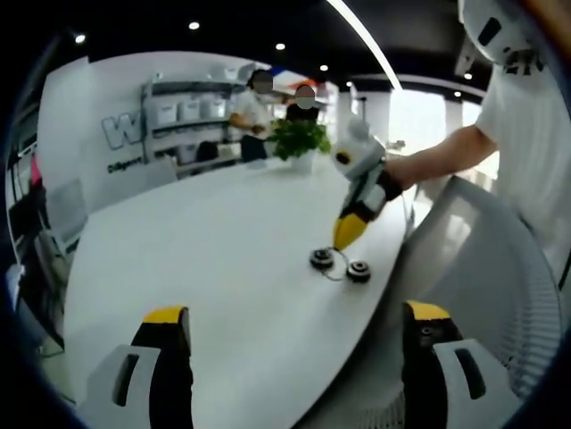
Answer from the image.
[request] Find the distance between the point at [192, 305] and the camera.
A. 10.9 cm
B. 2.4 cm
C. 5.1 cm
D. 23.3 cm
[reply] D
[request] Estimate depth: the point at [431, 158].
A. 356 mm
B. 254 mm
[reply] B
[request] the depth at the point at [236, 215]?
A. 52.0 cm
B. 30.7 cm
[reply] A
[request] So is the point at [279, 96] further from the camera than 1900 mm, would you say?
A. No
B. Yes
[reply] B
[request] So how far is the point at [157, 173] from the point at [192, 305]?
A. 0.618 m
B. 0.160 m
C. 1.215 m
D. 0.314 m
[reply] C
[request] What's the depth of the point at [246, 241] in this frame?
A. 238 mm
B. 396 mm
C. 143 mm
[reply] B
